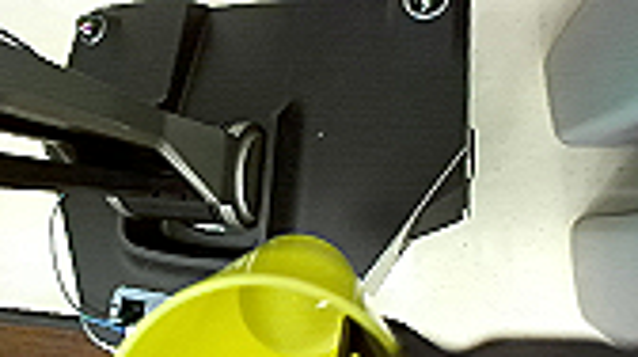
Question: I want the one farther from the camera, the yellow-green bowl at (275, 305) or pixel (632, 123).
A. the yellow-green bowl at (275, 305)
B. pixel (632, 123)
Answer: B

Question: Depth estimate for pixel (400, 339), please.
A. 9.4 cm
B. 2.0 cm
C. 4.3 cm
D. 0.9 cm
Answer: A

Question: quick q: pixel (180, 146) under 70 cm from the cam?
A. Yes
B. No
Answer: A

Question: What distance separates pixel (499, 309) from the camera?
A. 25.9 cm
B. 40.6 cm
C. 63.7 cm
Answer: C

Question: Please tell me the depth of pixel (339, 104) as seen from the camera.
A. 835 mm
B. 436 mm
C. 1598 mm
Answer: B

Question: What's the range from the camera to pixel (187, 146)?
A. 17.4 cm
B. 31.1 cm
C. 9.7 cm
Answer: B

